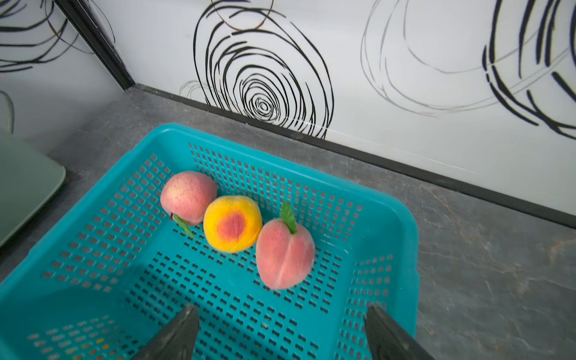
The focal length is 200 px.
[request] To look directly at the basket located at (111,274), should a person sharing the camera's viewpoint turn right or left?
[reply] left
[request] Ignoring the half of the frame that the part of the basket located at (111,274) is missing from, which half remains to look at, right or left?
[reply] left
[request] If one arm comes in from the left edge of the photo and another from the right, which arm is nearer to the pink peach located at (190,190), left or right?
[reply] left
